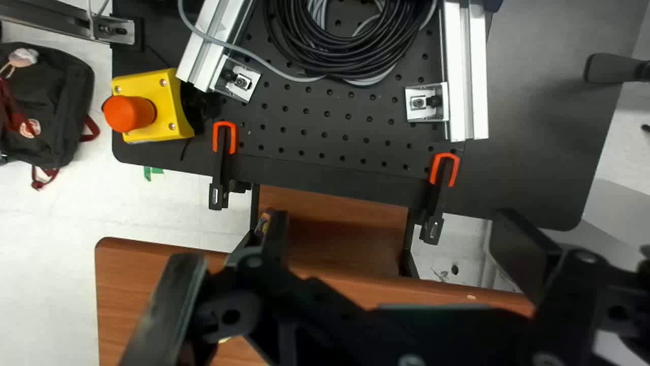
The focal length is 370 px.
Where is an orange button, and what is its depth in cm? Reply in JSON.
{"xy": [150, 109], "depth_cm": 42.2}
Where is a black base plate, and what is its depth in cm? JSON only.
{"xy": [325, 116], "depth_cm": 44.1}
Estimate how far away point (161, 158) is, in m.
0.48
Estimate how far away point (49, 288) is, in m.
1.40
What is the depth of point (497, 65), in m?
0.41
